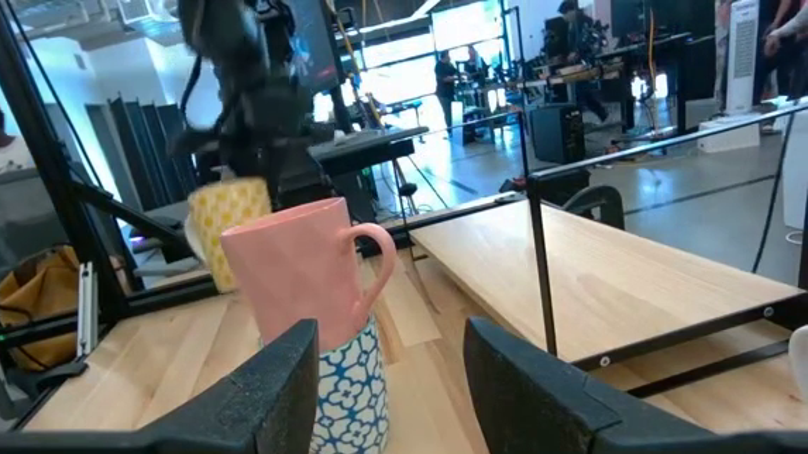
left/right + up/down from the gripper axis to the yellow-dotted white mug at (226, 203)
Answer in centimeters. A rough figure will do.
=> left: 14 / down: 5
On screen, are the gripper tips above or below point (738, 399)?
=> above
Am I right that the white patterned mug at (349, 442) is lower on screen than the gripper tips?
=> yes
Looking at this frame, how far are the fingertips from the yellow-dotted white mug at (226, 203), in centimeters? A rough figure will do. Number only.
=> 37
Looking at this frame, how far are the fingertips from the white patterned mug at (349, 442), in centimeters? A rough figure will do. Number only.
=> 24
